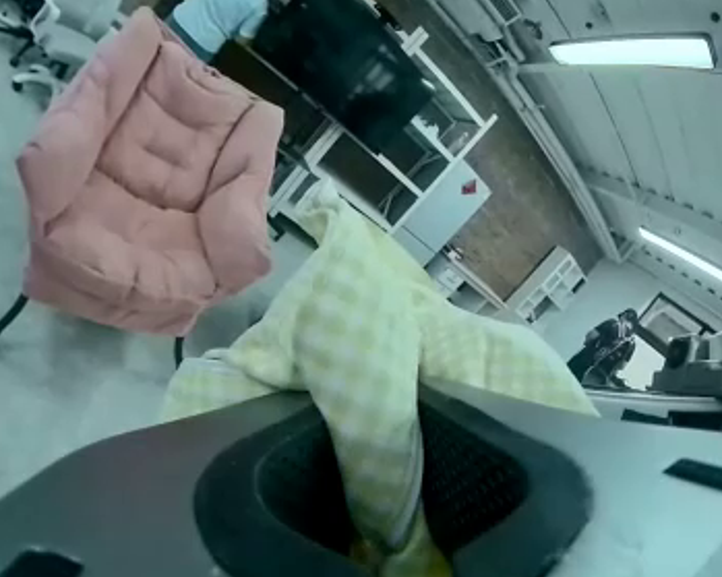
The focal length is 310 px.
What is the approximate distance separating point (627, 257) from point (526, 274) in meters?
1.857

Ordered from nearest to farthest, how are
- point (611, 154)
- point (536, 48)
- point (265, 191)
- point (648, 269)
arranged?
point (265, 191) < point (536, 48) < point (611, 154) < point (648, 269)

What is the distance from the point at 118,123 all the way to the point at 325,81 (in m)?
1.511

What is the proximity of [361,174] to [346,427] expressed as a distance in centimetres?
312.8

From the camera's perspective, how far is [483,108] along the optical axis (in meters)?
2.854

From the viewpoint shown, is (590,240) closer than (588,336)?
No

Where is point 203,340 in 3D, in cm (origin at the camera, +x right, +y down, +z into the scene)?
(-62.4, 22.1, 120.6)

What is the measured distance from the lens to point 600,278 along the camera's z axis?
4338mm

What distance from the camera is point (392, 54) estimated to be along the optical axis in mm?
1759

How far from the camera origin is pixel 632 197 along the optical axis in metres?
2.813

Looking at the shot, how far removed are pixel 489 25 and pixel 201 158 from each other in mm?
2652

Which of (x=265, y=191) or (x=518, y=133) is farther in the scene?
(x=518, y=133)

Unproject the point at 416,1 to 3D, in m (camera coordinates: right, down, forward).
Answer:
(0.501, -2.664, 2.124)

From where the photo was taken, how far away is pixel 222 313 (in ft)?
4.571

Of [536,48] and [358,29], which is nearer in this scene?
[358,29]

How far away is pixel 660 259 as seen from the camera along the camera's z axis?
3.595m

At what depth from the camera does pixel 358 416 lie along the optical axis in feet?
0.308

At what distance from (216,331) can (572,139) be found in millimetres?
4250

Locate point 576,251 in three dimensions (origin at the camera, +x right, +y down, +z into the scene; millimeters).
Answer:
(3459, -483, 4384)

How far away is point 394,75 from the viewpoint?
6.136 ft

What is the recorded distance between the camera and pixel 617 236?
13.607 ft

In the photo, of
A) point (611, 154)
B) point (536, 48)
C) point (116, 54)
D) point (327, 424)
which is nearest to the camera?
point (327, 424)

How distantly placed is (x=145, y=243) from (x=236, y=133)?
0.498 m
